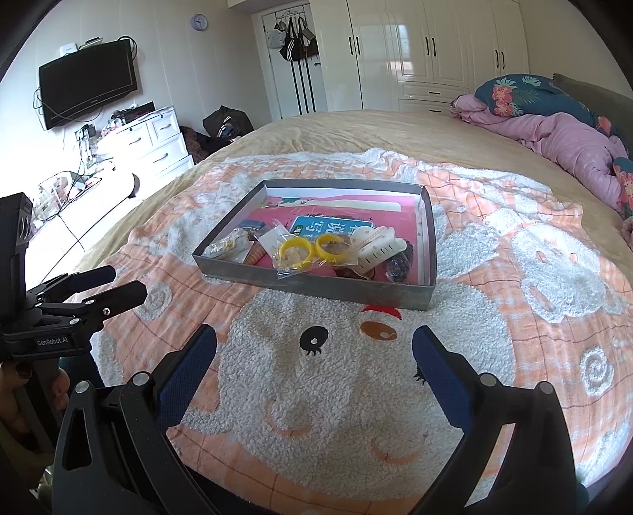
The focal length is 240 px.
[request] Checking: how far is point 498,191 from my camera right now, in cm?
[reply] 36.6
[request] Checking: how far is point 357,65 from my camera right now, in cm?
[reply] 190.4
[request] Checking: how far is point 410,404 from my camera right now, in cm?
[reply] 15.9
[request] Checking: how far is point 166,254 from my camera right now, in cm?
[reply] 36.6
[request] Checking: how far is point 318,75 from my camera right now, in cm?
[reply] 253.4
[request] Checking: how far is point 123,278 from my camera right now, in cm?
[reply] 33.5
